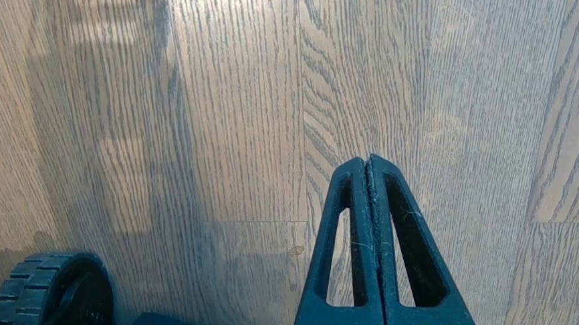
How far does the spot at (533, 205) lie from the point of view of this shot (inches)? 17.8 in
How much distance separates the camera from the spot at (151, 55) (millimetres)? 456 mm
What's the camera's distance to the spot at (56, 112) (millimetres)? 493 mm
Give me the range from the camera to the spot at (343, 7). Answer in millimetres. 414 mm
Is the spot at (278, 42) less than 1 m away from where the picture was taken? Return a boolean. True
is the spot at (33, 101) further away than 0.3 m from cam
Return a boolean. True
